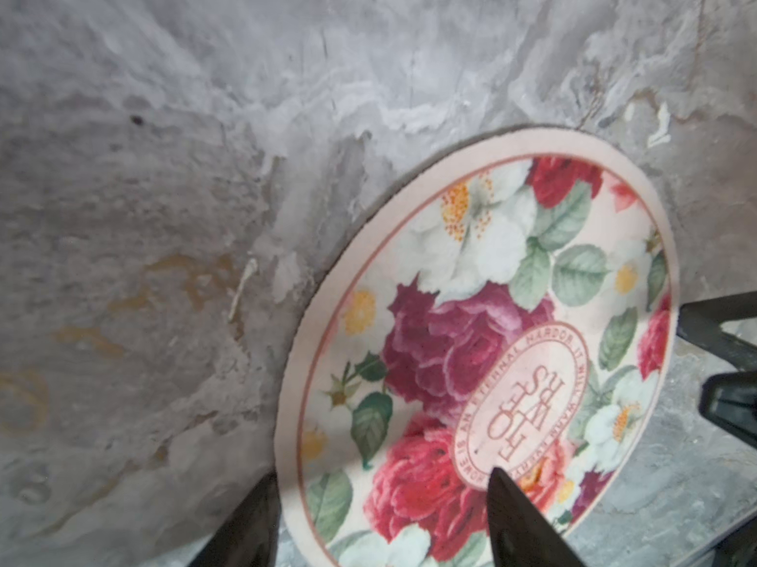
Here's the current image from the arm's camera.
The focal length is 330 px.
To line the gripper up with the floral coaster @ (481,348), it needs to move 0.032 m to the right.
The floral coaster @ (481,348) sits 0.108 m from the camera.
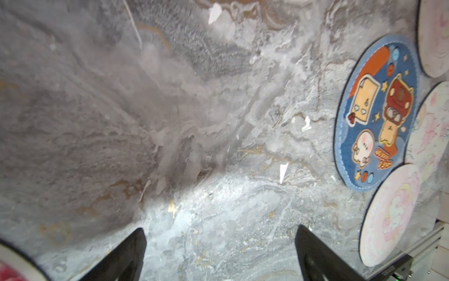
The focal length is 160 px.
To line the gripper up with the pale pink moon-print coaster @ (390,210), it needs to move 0.283 m to the right.
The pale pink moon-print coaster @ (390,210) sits 0.262 m from the camera.
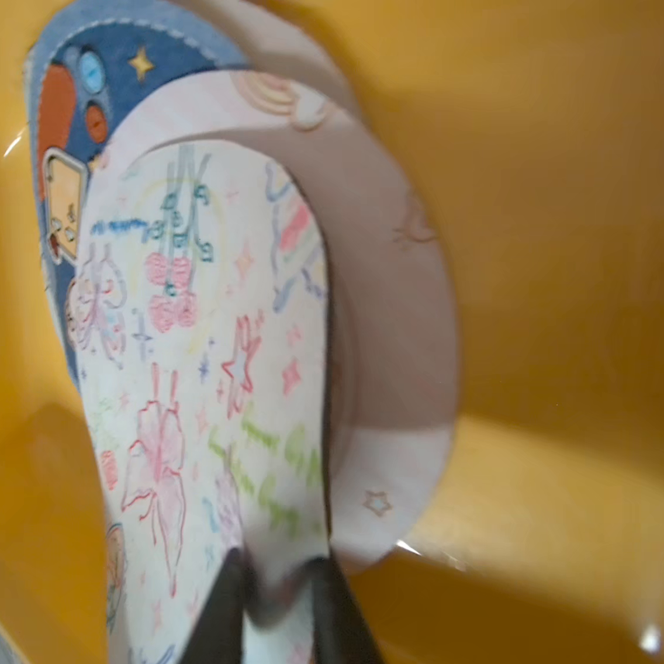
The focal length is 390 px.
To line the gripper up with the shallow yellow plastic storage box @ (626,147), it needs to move 0.073 m to the right.
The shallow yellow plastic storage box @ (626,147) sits 0.084 m from the camera.
